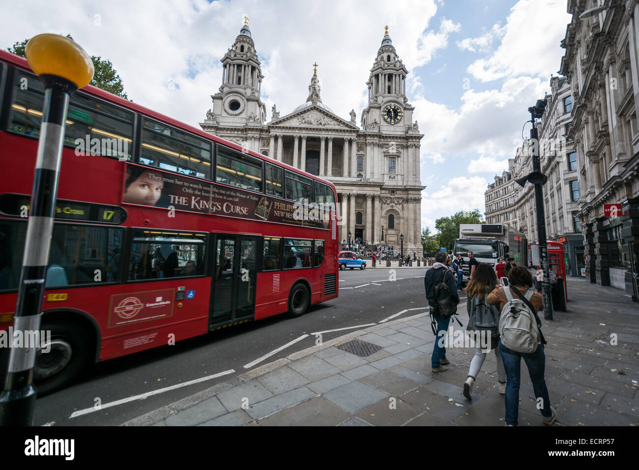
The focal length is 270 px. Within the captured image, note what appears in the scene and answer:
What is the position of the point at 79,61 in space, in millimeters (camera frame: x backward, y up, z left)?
(-2059, 1314, 1815)

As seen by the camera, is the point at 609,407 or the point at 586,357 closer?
the point at 609,407

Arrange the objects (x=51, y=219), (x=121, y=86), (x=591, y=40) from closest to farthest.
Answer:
1. (x=51, y=219)
2. (x=591, y=40)
3. (x=121, y=86)

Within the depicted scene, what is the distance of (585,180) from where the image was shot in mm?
21953

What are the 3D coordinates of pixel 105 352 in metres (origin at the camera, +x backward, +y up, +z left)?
(-4.07, -1.75, 3.20)

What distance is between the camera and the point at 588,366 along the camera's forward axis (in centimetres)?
440

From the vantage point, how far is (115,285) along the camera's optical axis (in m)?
4.20

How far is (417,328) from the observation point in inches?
263

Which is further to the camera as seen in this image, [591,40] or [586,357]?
[591,40]

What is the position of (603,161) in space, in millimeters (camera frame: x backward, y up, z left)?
(-17781, 4831, -18536)

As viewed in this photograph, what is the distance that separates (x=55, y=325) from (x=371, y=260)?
3495 centimetres

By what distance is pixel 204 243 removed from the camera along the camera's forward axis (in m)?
5.48

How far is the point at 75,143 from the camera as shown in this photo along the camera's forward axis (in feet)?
12.9

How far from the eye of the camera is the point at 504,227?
1747cm

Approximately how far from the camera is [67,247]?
12.5 ft

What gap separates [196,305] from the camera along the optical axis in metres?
5.31

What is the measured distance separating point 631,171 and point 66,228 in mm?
18904

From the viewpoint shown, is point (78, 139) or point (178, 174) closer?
point (78, 139)

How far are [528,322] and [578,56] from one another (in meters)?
29.8

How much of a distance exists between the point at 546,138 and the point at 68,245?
173 feet

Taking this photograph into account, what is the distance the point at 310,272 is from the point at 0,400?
23.1 ft

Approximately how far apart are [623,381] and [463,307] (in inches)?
213

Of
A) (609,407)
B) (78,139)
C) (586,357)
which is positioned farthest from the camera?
(586,357)
